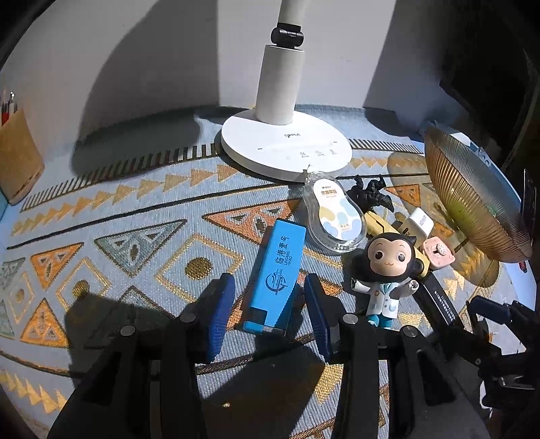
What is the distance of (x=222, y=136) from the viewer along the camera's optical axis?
0.203 m

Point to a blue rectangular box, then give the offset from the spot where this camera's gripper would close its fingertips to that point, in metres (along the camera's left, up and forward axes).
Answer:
(275, 277), offset (-0.005, 0.003, -0.008)

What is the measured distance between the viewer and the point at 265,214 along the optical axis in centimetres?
16.7

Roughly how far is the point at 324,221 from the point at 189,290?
0.343 feet

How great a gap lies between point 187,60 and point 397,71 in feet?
1.252

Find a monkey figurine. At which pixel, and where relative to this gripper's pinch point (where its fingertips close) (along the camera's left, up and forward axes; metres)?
(388,270), offset (-0.076, 0.006, -0.018)

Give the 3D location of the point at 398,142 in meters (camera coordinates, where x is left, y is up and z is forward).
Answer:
(-0.252, 0.159, 0.319)

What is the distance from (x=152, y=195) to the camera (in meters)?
0.165

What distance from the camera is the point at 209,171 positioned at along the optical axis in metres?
0.191

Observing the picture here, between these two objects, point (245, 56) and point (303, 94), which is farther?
point (303, 94)

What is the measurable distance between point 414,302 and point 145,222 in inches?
9.03

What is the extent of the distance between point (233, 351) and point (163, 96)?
1.004ft

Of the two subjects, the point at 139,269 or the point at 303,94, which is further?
the point at 303,94

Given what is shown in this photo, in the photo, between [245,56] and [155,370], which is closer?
[155,370]

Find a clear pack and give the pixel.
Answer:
[338, 216]

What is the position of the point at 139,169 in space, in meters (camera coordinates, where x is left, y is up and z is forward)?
(0.135, 0.059, 0.184)

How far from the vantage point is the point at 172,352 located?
5.3 cm

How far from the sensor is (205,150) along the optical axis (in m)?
0.212

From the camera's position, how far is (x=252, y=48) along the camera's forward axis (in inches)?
8.07

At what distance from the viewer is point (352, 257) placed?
150mm
